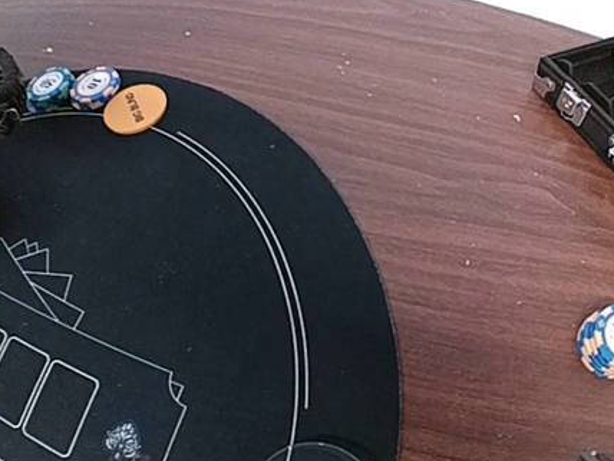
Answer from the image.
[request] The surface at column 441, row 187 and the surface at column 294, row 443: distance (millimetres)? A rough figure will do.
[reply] approximately 178 mm
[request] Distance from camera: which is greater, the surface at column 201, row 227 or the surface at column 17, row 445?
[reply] the surface at column 201, row 227
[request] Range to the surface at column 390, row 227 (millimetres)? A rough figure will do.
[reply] approximately 283 mm
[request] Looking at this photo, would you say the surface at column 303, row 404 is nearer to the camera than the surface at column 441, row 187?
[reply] yep
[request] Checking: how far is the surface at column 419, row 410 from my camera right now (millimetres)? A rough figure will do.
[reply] approximately 226 mm
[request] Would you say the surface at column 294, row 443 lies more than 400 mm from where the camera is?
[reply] nope
